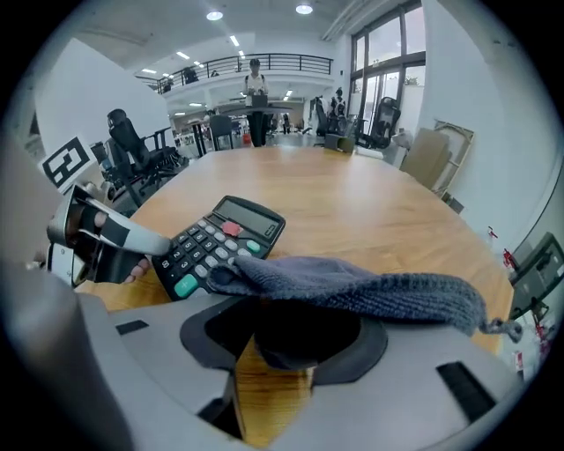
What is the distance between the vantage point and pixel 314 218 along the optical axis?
22.7cm

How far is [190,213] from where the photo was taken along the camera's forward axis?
0.24m

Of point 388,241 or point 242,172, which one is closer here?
point 388,241

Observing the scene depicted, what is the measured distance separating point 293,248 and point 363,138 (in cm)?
263.9

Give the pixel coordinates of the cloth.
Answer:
[370, 295]

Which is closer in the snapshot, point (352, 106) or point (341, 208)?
point (341, 208)

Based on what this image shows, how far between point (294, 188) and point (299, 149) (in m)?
0.48

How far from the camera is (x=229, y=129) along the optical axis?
2.21m

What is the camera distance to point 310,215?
0.23 m

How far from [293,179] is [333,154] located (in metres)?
0.40

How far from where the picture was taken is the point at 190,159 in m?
2.52

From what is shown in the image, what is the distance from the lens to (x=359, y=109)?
3090 mm

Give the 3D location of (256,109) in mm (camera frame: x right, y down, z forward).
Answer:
(-232, -1046, 1001)

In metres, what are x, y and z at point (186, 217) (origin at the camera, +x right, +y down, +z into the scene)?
(-0.187, -0.011, 0.228)

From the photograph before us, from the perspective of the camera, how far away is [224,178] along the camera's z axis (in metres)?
0.37

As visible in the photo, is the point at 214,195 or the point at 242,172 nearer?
the point at 214,195

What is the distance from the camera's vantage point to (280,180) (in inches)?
13.70

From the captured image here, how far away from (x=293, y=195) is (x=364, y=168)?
38.5 centimetres
